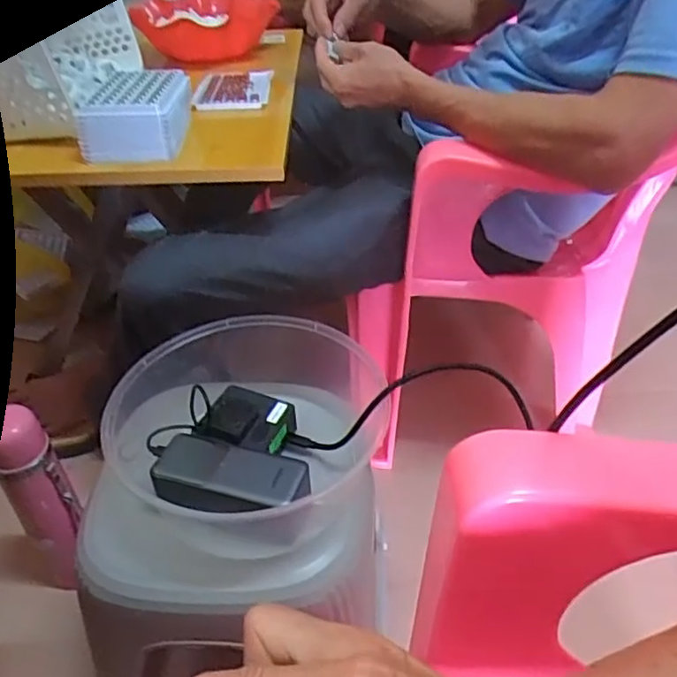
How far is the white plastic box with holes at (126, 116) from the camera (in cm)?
66.7
